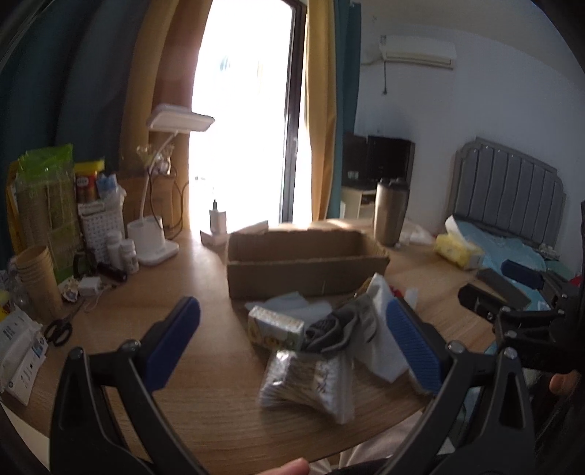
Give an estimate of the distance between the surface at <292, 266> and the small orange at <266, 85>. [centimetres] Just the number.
not in the image
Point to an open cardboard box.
<307, 263>
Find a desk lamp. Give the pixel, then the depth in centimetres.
<157, 234>, 43.7 cm
